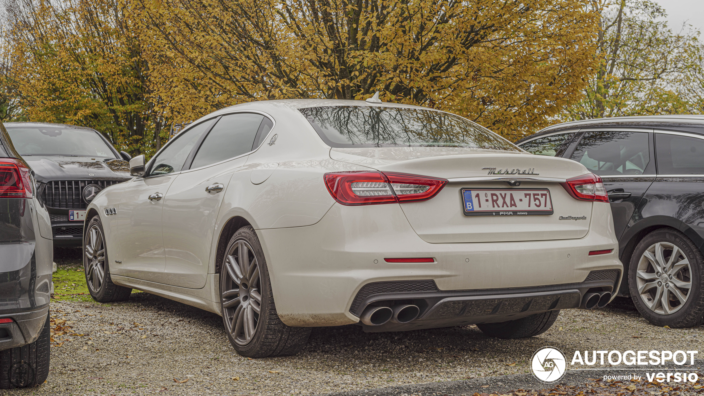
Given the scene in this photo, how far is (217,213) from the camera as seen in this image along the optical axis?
13.4 feet

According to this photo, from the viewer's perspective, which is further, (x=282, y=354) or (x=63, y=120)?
(x=63, y=120)

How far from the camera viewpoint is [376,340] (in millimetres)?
4395

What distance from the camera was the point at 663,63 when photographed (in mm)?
24906

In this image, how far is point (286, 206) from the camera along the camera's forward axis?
350 cm

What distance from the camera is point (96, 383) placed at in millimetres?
3355

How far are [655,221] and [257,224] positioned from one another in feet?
10.8

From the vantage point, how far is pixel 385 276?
3.15m

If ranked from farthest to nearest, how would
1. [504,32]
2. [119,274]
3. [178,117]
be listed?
1. [178,117]
2. [504,32]
3. [119,274]

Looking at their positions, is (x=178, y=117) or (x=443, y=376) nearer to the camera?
(x=443, y=376)

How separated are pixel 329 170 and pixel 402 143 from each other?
0.63 meters

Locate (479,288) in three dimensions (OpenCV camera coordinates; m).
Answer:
(0.64, 0.45, 3.30)

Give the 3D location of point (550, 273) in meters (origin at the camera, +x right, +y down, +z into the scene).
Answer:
(1.04, 0.40, 3.44)

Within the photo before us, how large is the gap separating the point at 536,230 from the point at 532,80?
246 inches

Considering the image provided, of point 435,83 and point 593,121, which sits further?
point 435,83

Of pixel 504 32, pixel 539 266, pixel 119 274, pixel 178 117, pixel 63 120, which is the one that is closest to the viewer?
pixel 539 266

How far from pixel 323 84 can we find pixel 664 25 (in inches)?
797

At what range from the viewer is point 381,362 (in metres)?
3.82

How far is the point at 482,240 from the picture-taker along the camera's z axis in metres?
3.32

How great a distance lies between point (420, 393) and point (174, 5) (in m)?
8.67

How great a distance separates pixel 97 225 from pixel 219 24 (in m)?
4.48

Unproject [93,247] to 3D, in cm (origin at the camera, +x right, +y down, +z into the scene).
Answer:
(-245, 47, 622)

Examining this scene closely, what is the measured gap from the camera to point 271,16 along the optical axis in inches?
367
